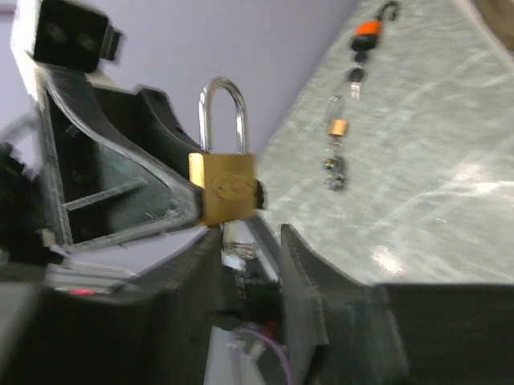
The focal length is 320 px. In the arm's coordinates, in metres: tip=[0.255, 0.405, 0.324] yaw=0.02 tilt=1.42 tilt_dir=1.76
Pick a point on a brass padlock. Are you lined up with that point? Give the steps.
Brass padlock: pixel (226, 176)
Going straight down, the gripper lands at: (251, 229)
Gap right in the image ≈ 0.007 m, after correcting for the viewing angle (in raw pixels, the point is left of the landing spot)
Gap up in the image ≈ 0.018 m
Image right, in the arm's axes = (cos(yaw), sin(yaw)) = (cos(0.02), sin(0.02)) = (1.000, 0.020)
Image up, in the arm's axes = (-sin(yaw), cos(yaw)) = (-0.020, 1.000)
Move = gap right * image right + gap up * image up = 0.007 * (1.000, 0.020) + 0.018 * (-0.020, 1.000) = (0.007, 0.018) m
Goal = tip + move = (0.255, 0.405) + (0.007, 0.018) = (0.262, 0.423) m
Length of the move = sqrt(0.007^2 + 0.018^2) = 0.019 m
Lined up (within 0.02 m)? 0.019 < 0.02, so yes
